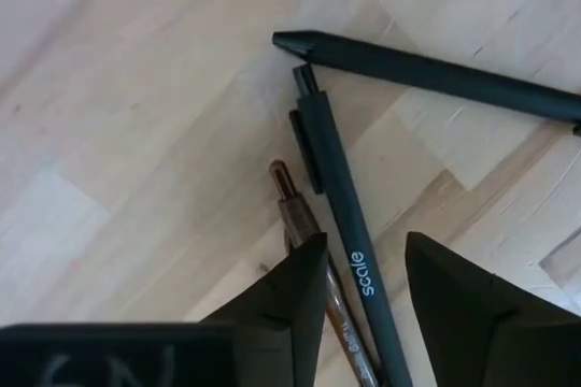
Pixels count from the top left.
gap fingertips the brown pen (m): 0.029
